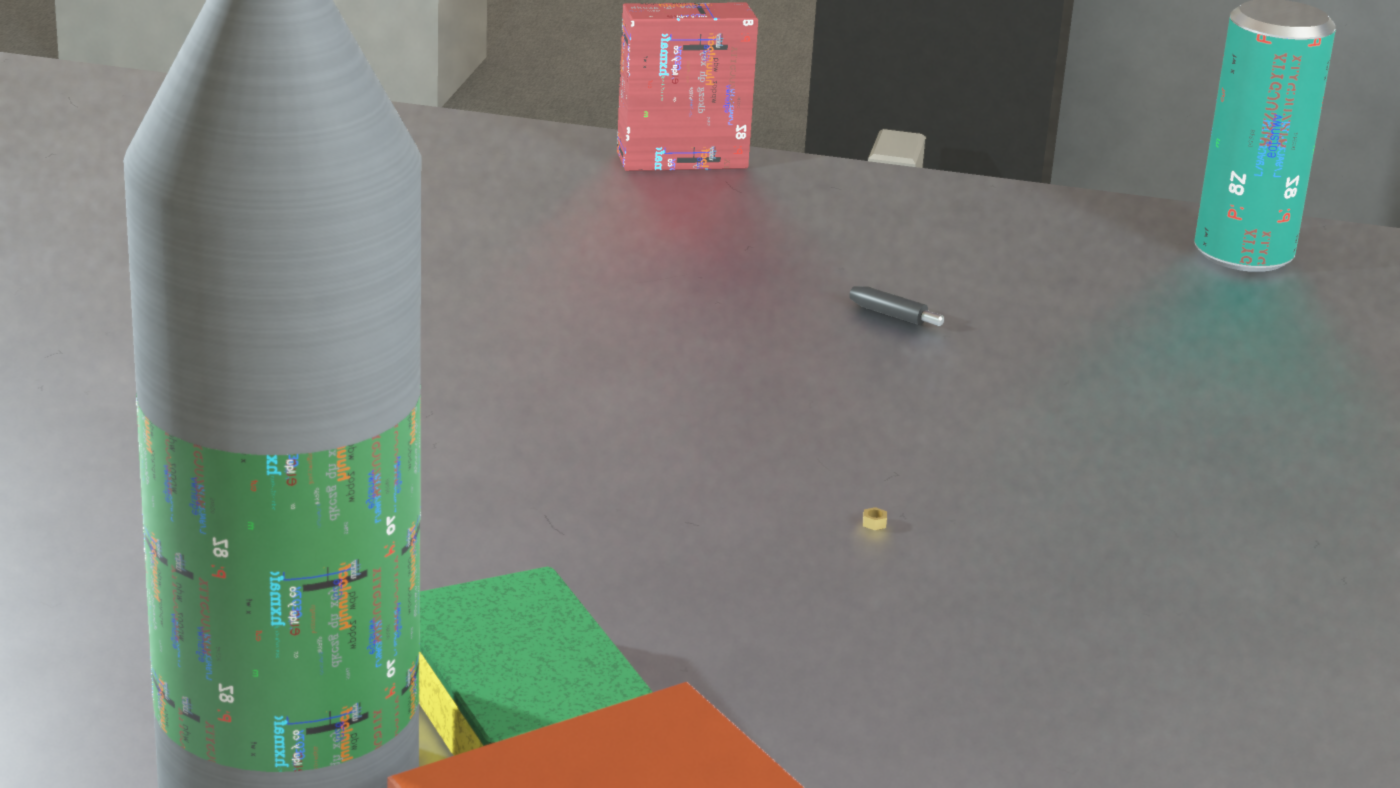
Answer this for the image: the spot at pixel (x=1195, y=522) closer to the camera than the sponge at (x=514, y=659)?
=> no
Which would the camera see as farther away: the spot at pixel (x=567, y=655) or the plug at (x=894, y=305)? Answer in a sentence.
=> Comparing how far the spot at pixel (x=567, y=655) and the plug at (x=894, y=305) are from the camera, the farther is the plug at (x=894, y=305).
How far does the can at (x=1264, y=134) lie from the point of view of this shot? Round it. Answer in a sentence.
=> The depth of the can at (x=1264, y=134) is 125 cm.
Which is at a greater distance from the camera, the spot at pixel (x=690, y=747) or the box at (x=686, y=86)? Answer in a sentence.
=> When the spot at pixel (x=690, y=747) and the box at (x=686, y=86) are compared by camera distance, the farther is the box at (x=686, y=86).
Can you tell how far the spot at pixel (x=1269, y=46) is from the camera? Round it. Answer in a sentence.
=> The spot at pixel (x=1269, y=46) lies at roughly 123 cm from the camera.
From this vantage point, how far off is the spot at pixel (x=50, y=521)? Round it. Answer in a sentence.
=> The estimated depth of the spot at pixel (x=50, y=521) from the camera is 99 cm.
